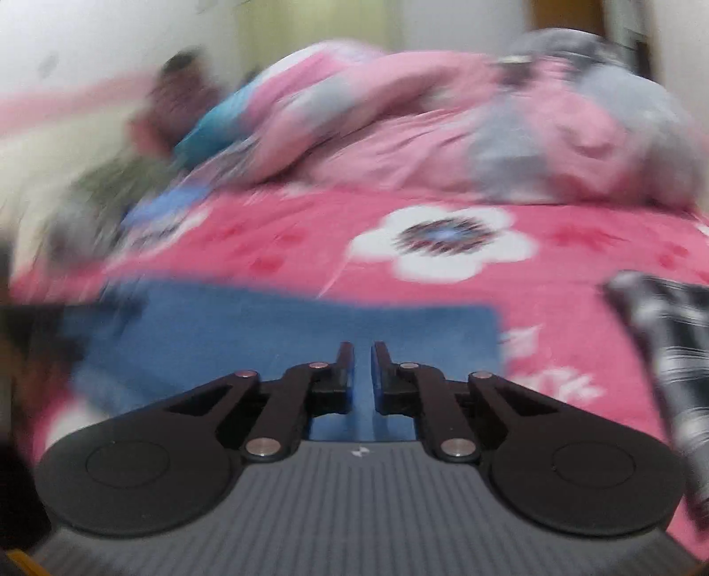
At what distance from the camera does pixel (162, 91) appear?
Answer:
~104.1 cm.
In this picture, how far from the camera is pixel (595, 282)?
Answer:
~29.2 cm.
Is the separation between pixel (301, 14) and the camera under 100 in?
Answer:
Yes.
